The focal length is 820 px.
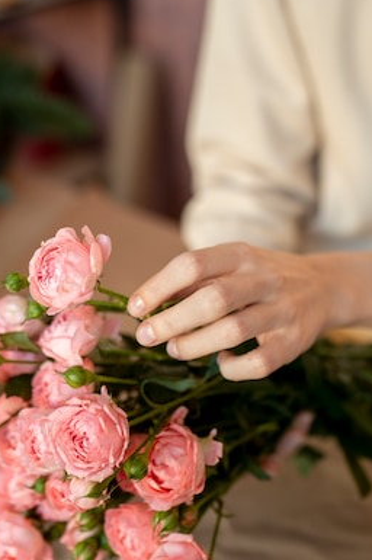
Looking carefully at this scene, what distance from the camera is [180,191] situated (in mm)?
1899

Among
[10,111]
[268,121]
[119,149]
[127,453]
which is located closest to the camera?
[127,453]

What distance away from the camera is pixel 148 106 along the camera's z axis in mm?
1770

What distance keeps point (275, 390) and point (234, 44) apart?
468 millimetres

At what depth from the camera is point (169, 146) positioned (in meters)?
1.86

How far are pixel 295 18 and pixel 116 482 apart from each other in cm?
60

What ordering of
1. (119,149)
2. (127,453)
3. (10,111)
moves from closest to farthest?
(127,453)
(10,111)
(119,149)

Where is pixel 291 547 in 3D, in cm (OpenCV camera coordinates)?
(9, 23, 70)

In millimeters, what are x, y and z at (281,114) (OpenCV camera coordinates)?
(111, -192, 958)

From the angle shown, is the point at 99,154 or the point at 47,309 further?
the point at 99,154

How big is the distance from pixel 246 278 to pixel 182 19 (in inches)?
50.9

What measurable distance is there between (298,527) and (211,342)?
0.28 meters

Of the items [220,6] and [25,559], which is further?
[220,6]

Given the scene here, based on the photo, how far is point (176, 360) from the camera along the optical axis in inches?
23.8

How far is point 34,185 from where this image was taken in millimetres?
1375

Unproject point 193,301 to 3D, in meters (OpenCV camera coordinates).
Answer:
(0.00, 0.01, 0.51)

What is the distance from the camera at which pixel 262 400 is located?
66cm

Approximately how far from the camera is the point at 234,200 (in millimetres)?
950

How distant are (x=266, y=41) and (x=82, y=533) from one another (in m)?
0.61

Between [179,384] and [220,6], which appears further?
[220,6]

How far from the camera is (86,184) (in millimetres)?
1838

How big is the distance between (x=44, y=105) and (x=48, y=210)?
301 mm

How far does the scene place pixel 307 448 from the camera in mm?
721
